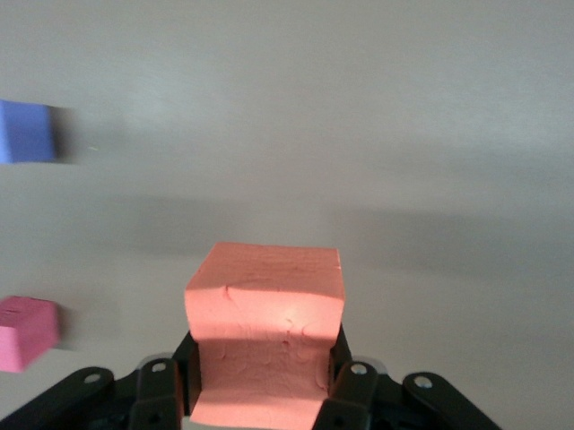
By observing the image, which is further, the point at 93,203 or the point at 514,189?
the point at 93,203

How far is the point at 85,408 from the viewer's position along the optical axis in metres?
0.10

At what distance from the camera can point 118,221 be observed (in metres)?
0.40

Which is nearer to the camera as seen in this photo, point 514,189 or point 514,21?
point 514,21

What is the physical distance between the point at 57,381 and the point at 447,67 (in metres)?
0.60

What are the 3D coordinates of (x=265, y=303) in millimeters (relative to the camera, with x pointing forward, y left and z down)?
(125, 9, 30)

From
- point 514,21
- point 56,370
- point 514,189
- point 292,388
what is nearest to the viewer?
point 292,388

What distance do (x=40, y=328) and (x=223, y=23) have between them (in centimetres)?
40.6

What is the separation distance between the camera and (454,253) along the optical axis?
0.37 m

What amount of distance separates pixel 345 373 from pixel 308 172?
27.1 centimetres

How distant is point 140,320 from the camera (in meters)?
0.43

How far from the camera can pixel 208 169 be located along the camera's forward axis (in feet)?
1.23

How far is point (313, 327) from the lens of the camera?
12.6 centimetres

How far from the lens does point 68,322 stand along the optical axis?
43.9 cm

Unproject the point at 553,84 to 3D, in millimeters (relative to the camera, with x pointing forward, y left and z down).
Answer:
(326, -249, -127)

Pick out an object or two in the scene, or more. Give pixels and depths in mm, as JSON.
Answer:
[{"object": "orange block", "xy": [265, 336], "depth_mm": 128}]

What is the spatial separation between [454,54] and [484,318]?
283 mm

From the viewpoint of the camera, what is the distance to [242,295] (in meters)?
0.12
